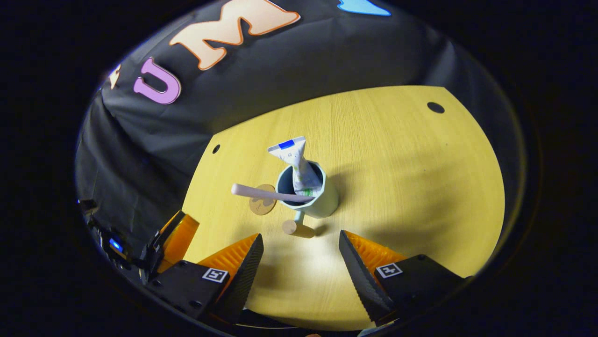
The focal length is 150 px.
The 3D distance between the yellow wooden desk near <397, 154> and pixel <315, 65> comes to 14.7 inches.
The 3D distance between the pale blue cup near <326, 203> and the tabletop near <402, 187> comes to 6.0 inches.
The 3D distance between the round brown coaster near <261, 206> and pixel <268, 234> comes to 3.0 inches.
